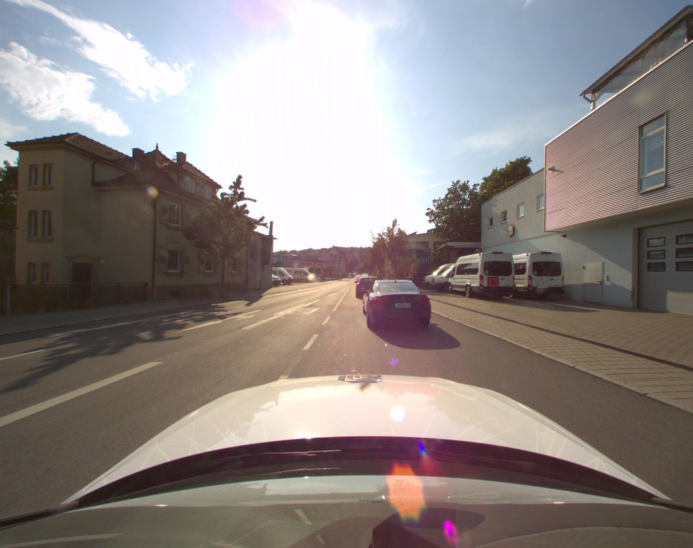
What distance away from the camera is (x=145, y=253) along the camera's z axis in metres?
15.8

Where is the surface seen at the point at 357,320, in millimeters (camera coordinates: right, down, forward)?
(398, 1553, 9087)

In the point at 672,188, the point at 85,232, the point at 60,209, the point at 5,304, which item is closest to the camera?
the point at 672,188

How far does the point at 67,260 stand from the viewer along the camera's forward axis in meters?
14.9

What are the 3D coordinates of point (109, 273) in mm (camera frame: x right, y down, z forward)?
(-13767, -38, 16282)

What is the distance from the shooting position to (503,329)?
700cm

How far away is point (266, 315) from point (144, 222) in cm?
1063

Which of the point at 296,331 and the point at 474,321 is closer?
the point at 296,331

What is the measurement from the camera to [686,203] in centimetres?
942

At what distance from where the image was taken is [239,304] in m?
15.2

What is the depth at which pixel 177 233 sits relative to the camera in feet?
58.1

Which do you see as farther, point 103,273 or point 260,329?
point 103,273

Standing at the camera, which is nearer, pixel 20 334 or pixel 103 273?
pixel 20 334

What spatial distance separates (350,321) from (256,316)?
12.9 ft

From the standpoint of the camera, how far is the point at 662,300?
10446 millimetres

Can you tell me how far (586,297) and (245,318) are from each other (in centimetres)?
1684

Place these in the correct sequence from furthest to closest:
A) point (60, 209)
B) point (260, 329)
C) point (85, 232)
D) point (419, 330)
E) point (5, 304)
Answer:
point (85, 232) > point (60, 209) > point (5, 304) > point (260, 329) > point (419, 330)

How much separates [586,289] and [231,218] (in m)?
20.8

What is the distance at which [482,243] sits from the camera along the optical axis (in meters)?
26.6

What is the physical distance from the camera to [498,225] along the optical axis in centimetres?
2341

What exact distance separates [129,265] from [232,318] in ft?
33.7

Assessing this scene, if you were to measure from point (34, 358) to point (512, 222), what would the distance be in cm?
2549

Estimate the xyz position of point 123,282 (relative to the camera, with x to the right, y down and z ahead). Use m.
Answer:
(-12.82, 0.47, 16.13)
